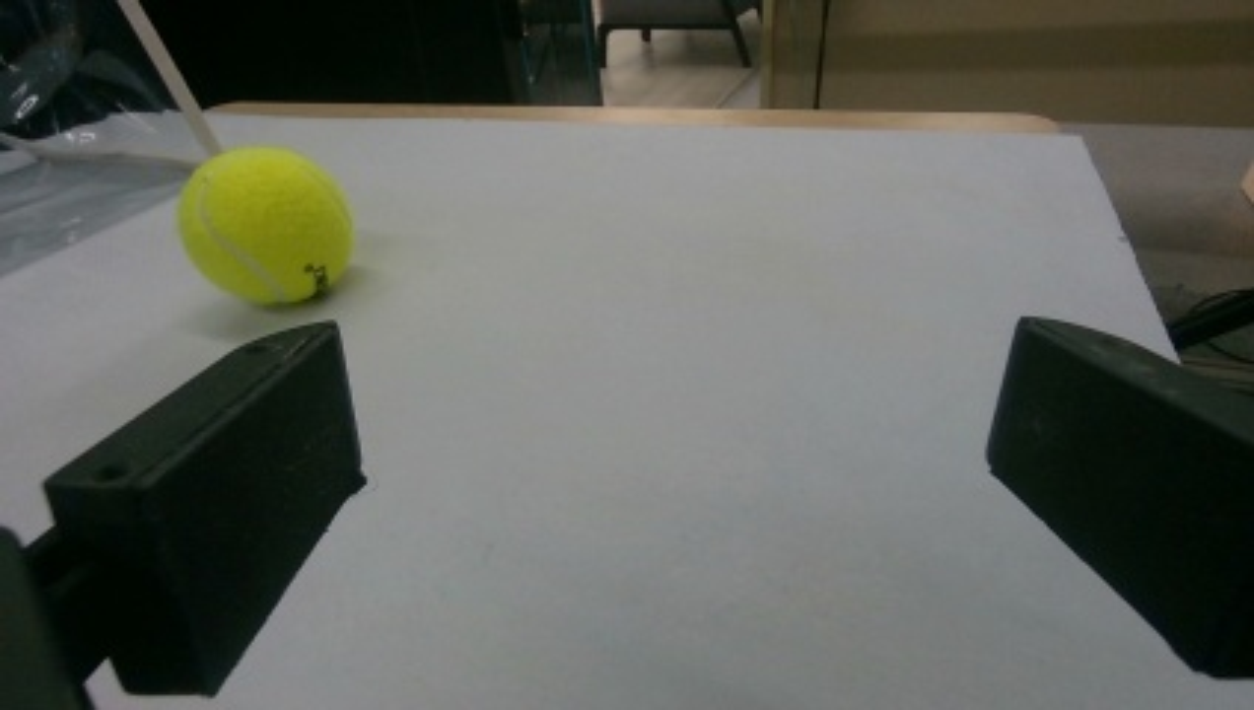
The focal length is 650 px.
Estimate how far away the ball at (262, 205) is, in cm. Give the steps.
Real span ≈ 6.3 cm
Edges: (257, 146), (272, 302)
Span in the image = √((272 - 257)² + (302 - 146)²) = 157 px
Distance from the camera = focal length · real span / span in the image = 650 · 6.3 / 157 = 26.1 cm
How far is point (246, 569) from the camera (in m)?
0.07
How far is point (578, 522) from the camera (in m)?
0.17
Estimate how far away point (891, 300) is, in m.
0.24
